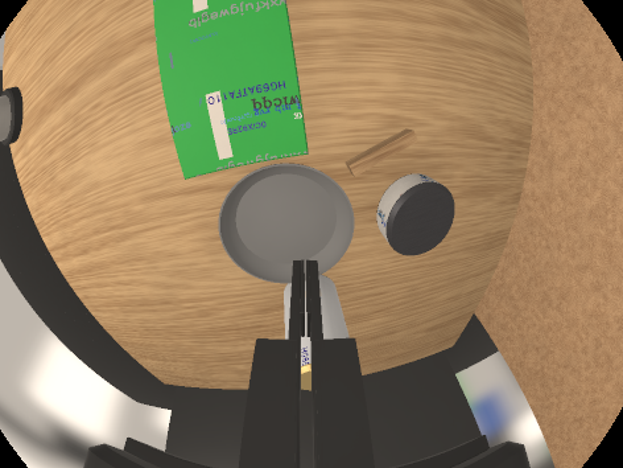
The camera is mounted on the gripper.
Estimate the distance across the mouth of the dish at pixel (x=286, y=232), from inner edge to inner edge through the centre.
about 12.7 centimetres
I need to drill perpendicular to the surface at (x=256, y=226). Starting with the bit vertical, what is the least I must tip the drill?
about 0°
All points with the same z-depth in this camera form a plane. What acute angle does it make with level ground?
about 32°
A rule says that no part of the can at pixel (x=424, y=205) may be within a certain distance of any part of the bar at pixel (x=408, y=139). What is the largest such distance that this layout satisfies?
about 3.0 centimetres
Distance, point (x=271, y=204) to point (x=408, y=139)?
about 14.4 centimetres
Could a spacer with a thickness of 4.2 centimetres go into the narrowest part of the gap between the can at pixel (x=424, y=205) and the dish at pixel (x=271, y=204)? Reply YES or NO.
NO
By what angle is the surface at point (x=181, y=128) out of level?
about 0°
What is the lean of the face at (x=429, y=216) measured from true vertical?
about 90°
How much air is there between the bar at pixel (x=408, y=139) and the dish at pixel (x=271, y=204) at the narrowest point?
about 1.6 centimetres
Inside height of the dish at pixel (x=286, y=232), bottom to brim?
about 1.8 centimetres
